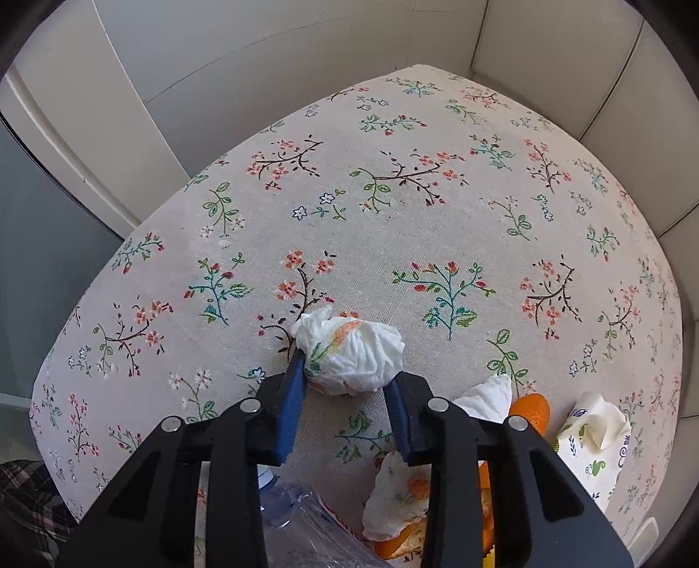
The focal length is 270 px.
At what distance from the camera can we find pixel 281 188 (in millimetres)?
165

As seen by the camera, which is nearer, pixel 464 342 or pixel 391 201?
pixel 464 342

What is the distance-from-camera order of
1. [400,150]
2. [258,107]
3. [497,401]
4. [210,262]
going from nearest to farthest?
[497,401] < [210,262] < [400,150] < [258,107]

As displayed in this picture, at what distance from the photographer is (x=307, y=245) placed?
0.150 meters

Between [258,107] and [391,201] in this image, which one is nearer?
[391,201]

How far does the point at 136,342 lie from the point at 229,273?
3.18 inches

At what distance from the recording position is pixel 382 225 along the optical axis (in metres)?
0.153

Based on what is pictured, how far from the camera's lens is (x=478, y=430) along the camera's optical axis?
6.4 cm

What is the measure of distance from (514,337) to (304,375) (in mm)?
115

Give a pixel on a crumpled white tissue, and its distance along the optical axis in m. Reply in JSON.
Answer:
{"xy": [350, 354], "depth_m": 0.094}

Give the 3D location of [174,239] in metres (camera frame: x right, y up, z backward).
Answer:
(-0.113, 0.033, -0.153)

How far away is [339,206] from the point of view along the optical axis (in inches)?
6.20

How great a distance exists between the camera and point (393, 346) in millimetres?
97

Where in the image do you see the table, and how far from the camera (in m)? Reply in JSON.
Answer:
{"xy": [393, 218], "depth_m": 0.154}

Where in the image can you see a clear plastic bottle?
[306,524]

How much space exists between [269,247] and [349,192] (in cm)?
6.0

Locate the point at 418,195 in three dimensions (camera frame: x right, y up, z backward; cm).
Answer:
(4.7, 5.9, -15.7)

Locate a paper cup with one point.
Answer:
(590,441)

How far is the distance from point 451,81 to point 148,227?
1.078 ft

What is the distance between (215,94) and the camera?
9.23 inches

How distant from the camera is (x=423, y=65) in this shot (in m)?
0.229
